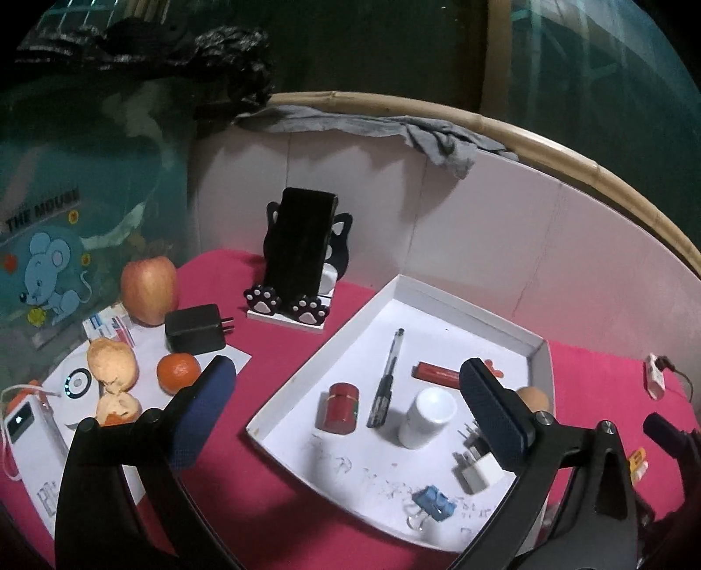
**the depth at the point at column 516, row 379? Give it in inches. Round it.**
approximately 11 in

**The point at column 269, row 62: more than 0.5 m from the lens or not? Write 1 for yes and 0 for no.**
0

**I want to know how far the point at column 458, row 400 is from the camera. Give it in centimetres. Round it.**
approximately 26 cm

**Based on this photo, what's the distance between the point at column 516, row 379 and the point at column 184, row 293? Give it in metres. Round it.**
approximately 0.48 m

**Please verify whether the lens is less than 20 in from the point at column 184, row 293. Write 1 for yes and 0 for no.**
1

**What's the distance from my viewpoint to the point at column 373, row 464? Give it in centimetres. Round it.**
approximately 19 cm

